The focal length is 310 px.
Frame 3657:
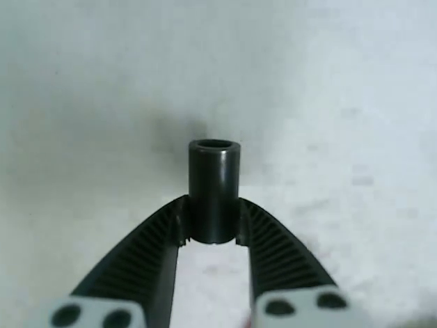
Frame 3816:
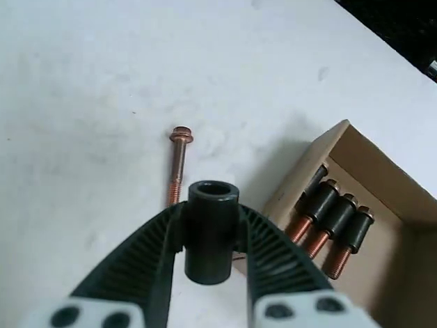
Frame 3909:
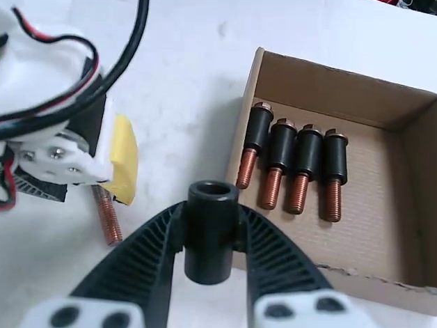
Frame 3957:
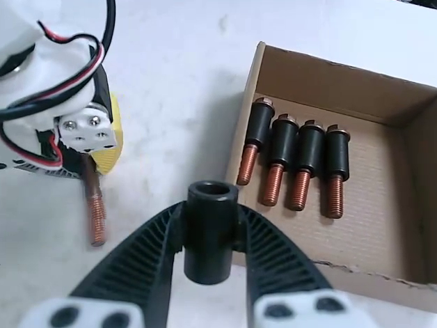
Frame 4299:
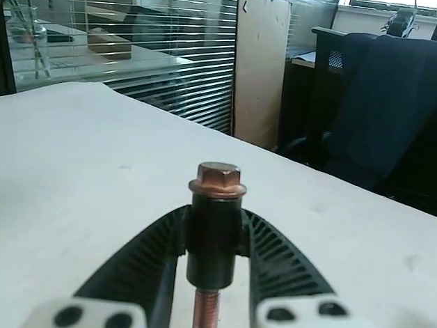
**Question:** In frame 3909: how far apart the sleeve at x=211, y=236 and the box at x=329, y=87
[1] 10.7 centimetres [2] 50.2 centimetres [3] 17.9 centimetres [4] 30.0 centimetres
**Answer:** 3

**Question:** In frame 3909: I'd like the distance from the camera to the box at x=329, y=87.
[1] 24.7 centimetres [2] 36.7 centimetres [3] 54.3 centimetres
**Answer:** 1

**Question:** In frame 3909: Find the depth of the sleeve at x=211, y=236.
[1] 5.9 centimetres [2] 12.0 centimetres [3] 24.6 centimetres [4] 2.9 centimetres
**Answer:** 2

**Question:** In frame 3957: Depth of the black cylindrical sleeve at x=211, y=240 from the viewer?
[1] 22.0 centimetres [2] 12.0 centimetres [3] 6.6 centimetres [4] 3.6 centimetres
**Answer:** 2

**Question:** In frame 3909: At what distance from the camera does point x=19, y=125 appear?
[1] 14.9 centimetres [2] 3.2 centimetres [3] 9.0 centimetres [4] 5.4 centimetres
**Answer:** 3

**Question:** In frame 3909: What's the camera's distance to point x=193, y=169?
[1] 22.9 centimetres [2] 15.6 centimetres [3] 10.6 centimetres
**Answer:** 1

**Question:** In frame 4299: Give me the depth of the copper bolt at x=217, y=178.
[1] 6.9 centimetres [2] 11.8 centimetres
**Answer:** 2

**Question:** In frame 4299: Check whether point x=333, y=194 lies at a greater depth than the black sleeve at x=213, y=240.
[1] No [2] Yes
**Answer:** 2

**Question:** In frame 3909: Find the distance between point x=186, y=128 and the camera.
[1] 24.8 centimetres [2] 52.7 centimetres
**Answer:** 1

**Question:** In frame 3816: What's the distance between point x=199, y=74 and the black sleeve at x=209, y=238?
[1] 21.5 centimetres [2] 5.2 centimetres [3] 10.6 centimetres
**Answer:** 1

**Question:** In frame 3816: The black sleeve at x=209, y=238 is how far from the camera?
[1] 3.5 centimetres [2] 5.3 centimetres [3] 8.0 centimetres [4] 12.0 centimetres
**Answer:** 4

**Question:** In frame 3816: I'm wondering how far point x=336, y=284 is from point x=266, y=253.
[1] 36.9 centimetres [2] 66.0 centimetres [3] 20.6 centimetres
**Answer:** 3

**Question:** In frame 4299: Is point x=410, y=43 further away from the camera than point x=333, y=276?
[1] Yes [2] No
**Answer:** 1

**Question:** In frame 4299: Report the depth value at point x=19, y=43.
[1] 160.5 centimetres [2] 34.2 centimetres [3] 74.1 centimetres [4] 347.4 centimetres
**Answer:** 3

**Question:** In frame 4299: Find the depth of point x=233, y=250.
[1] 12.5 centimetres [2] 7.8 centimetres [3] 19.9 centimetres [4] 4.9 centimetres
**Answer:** 1

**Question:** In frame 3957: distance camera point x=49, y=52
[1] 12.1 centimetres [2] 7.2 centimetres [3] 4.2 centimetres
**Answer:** 1

